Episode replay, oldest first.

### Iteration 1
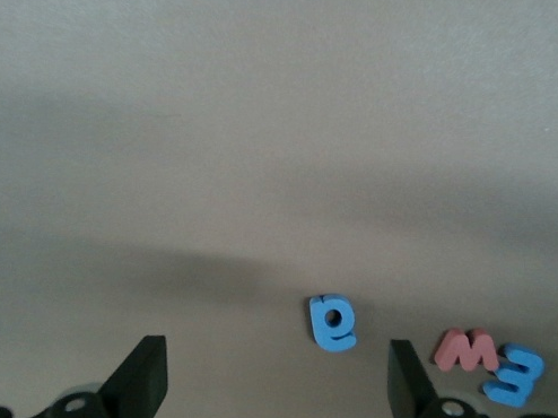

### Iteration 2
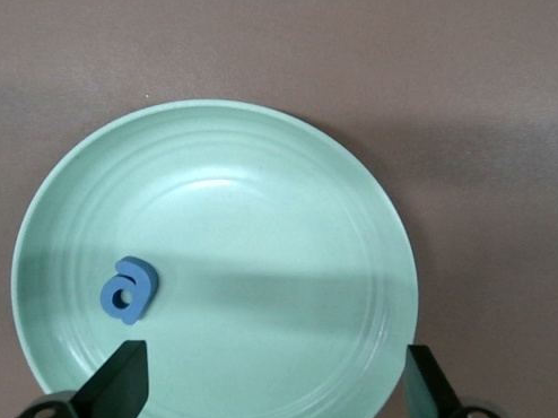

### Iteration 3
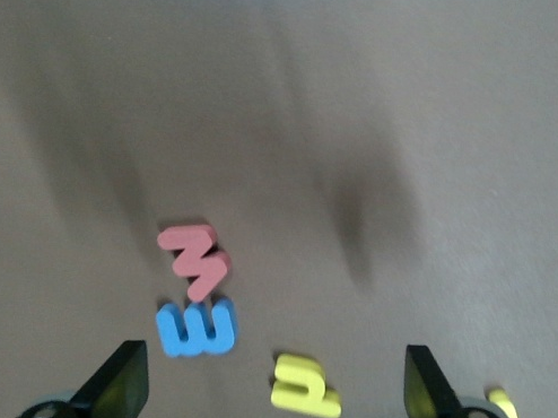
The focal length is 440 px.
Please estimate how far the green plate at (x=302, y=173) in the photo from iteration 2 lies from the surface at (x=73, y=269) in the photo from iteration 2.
13.0 cm

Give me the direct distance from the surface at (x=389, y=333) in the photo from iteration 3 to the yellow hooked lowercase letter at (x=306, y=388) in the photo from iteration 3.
Straight line: 4.8 cm.

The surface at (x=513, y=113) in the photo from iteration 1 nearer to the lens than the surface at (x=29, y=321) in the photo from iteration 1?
Yep

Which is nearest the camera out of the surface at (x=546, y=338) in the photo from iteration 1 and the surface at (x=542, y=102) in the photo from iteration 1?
The surface at (x=542, y=102) in the photo from iteration 1 is closer to the camera.

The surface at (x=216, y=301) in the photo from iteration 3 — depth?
21.1 cm or so.

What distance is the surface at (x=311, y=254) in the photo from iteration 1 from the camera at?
Its depth is about 24.2 cm.

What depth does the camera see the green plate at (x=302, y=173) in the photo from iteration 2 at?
Maybe 22.1 cm.

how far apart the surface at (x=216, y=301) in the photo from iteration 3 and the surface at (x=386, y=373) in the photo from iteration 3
About 8.7 cm.

